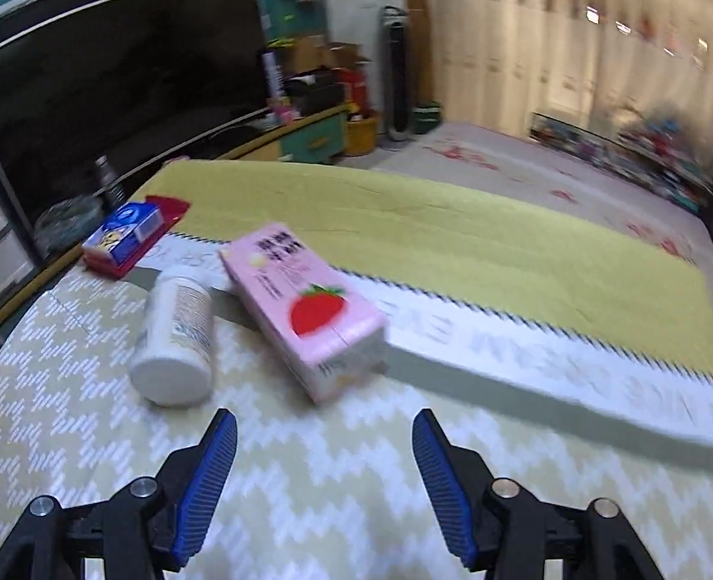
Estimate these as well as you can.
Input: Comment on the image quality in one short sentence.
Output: The image is somewhat soft and blurry, with bright light coming through the curtain at the back.
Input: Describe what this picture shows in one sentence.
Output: A two-fingered gripper faces a pink carton with a strawberry on it, a white bottle and a blue and red package on a patterned fabric surface, with a large dark screen, a cabinet and a curtain in the background.
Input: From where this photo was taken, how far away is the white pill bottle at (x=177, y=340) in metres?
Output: approx. 0.175 m
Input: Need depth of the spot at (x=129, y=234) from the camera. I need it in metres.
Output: approx. 0.300 m
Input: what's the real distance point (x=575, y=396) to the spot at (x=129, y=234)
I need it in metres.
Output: approx. 0.387 m
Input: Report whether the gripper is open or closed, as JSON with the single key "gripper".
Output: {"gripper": "open"}
